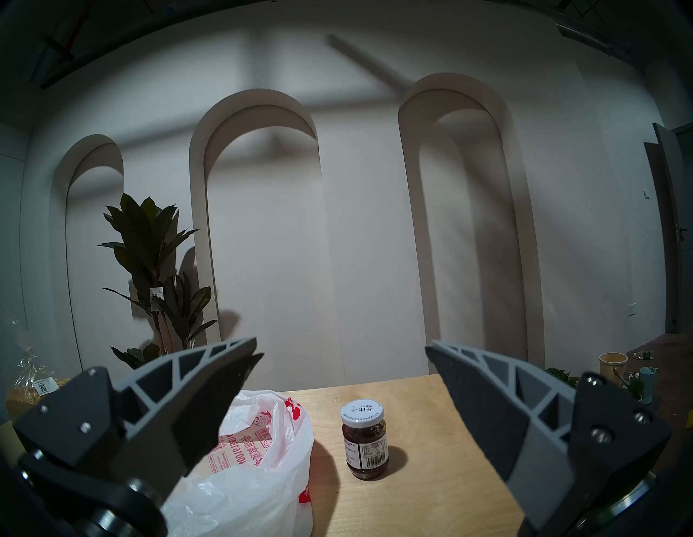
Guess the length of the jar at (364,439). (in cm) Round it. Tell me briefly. The real-world length of the jar at (364,439) comes to approximately 11cm.
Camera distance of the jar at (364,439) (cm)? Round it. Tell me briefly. From the viewpoint of this photo, the jar at (364,439) is 31cm away.
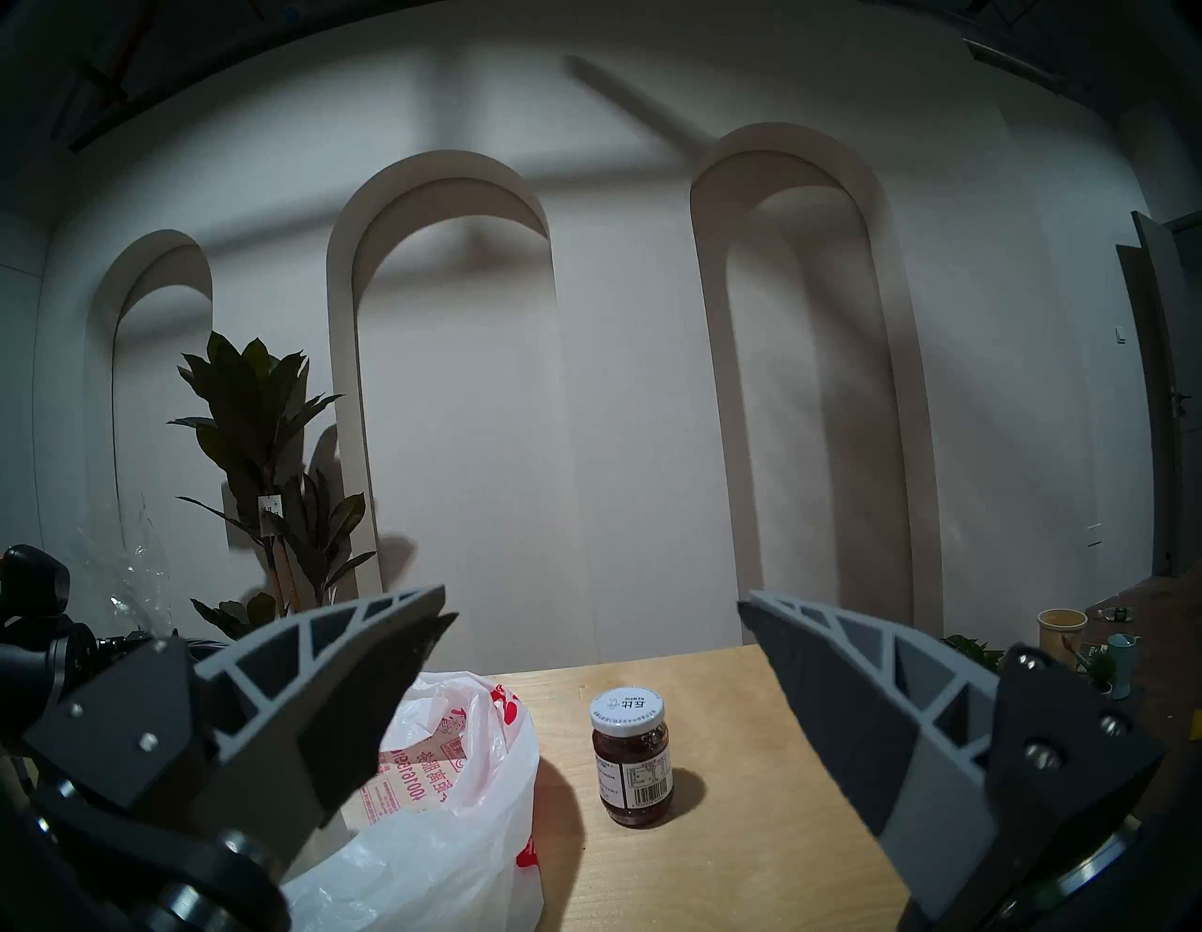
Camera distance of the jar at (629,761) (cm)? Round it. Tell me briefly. From the viewpoint of this photo, the jar at (629,761) is 31cm away.
